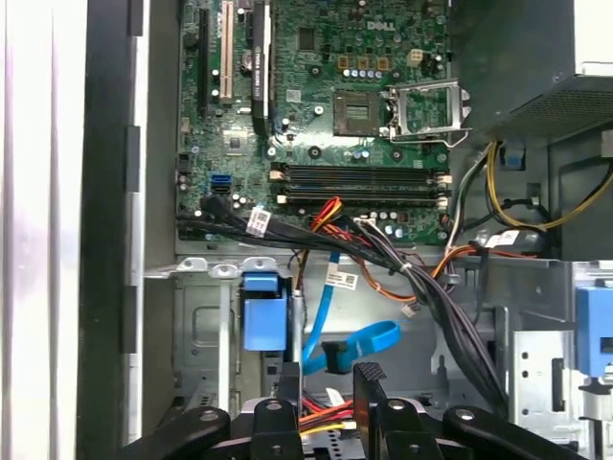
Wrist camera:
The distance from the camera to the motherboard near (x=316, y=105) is 345 mm.
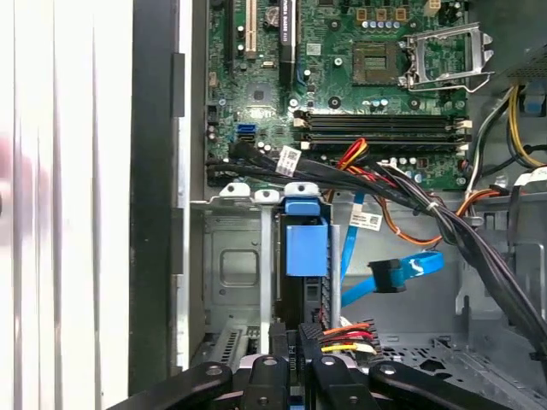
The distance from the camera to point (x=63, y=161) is 337 mm.
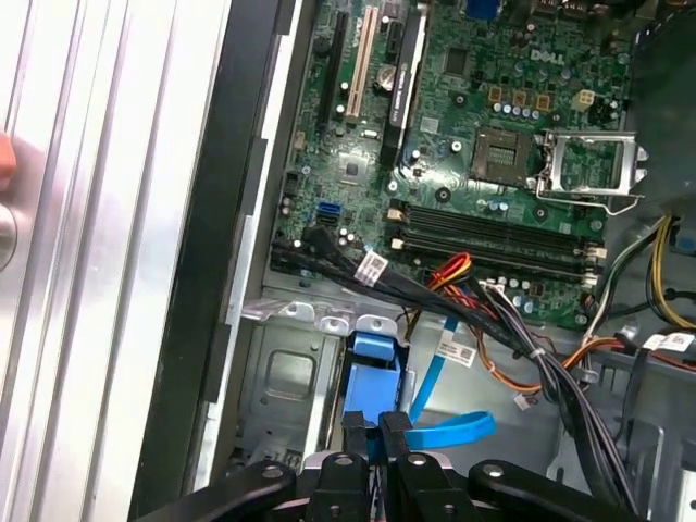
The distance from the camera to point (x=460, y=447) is 335 mm.
